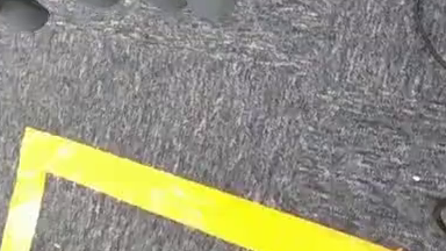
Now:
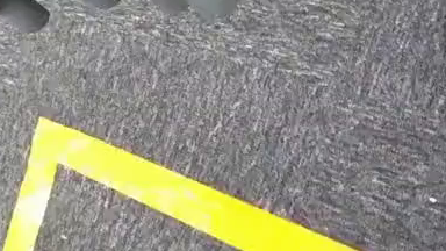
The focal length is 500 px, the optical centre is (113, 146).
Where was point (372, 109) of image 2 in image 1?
[351, 94]
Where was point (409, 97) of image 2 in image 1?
[386, 79]
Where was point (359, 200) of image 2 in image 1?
[346, 184]
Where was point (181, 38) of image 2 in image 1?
[161, 39]
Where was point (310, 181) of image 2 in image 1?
[297, 170]
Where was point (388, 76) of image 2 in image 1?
[364, 60]
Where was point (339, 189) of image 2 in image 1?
[326, 176]
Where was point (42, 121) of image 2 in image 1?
[29, 131]
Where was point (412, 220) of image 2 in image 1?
[399, 199]
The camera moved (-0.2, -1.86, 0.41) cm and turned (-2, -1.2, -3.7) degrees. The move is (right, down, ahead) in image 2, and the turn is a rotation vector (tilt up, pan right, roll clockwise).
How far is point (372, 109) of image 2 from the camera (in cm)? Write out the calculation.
In image 1: (351, 94)
Lens distortion: small
With the camera's turn undone = (351, 94) rotated by (2, 1.2, 3.7) degrees = (368, 92)
Shift in y = 92 - 109 = -17 px
Pixels from centre = 92 - 146 = -54 px
Depth = (focal length · move down - pixels from centre · move ahead) / shift = (500 · (-1.86) - (-54) · 0.41) / (-17) = (-930 - (-22.14)) / (-17) = -907.86 / (-17) = 53.4 cm
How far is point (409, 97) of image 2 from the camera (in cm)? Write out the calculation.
In image 1: (386, 79)
Lens distortion: small
With the camera's turn undone = (386, 79) rotated by (2, 1.2, 3.7) degrees = (405, 79)
Shift in y = 79 - 97 = -18 px
Pixels from centre = 79 - 146 = -67 px
Depth = (focal length · move down - pixels from centre · move ahead) / shift = (500 · (-1.86) - (-67) · 0.41) / (-18) = (-930 - (-27.47)) / (-18) = -902.53 / (-18) = 50.1 cm
